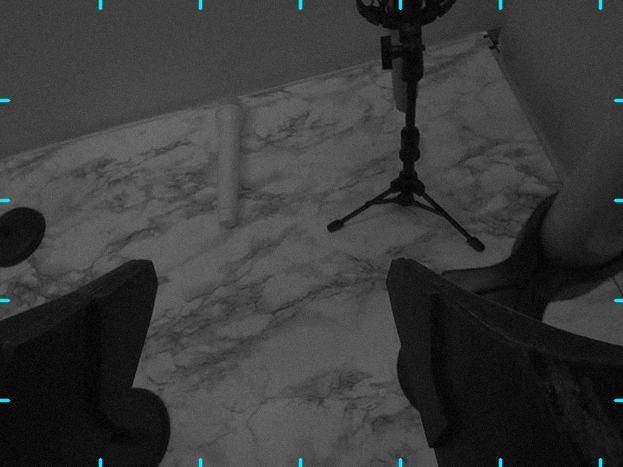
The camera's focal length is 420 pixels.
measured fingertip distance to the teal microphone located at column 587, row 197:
12.4 cm.
